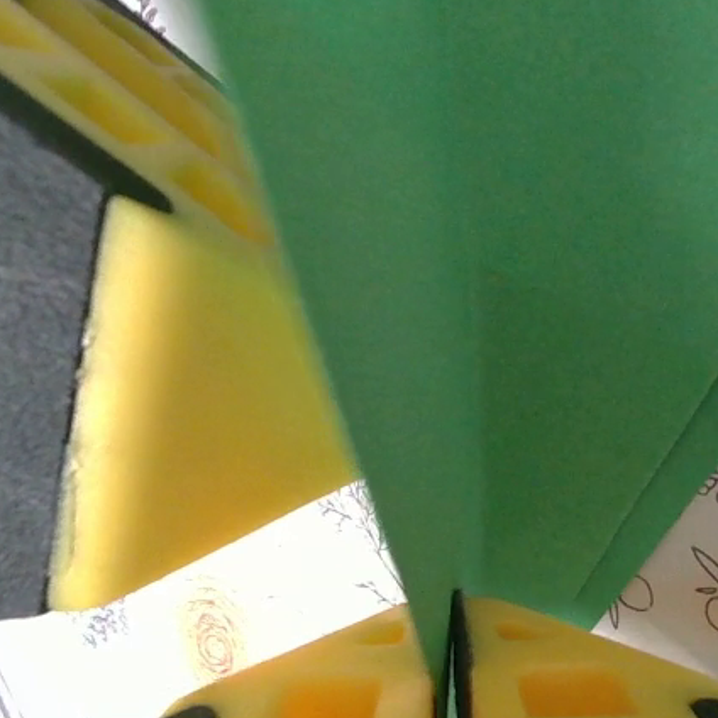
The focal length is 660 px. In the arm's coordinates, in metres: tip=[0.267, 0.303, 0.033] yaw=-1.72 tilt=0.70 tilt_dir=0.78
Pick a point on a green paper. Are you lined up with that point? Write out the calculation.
Green paper: pixel (529, 165)
Going straight down, the gripper lands at: (507, 591)
Gap right in the picture ≈ 0.007 m
Gap up in the picture ≈ 0.066 m
Picture right, in the arm's axes = (cos(yaw), sin(yaw)) = (cos(-1.72), sin(-1.72)) = (-0.149, -0.989)
Picture up, in the arm's axes = (-sin(yaw), cos(yaw)) = (0.989, -0.149)
Move = gap right × picture right + gap up × picture up = 0.007 × (-0.149, -0.989) + 0.066 × (0.989, -0.149) = (0.064, -0.017) m
Target = tip + move = (0.267, 0.303) + (0.064, -0.017) = (0.331, 0.286) m
Length of the move = √(0.064² + (-0.017)²) = 0.066 m
Lined up (within 0.02 m)? 0.066 ≥ 0.02, so no
